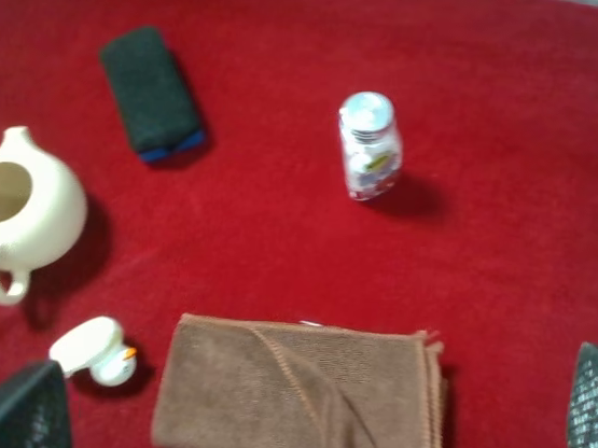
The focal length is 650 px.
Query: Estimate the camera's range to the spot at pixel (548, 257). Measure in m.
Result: About 0.449 m
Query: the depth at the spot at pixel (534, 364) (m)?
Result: About 0.419 m
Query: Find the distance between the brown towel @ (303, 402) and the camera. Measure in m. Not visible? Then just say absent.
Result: About 0.399 m
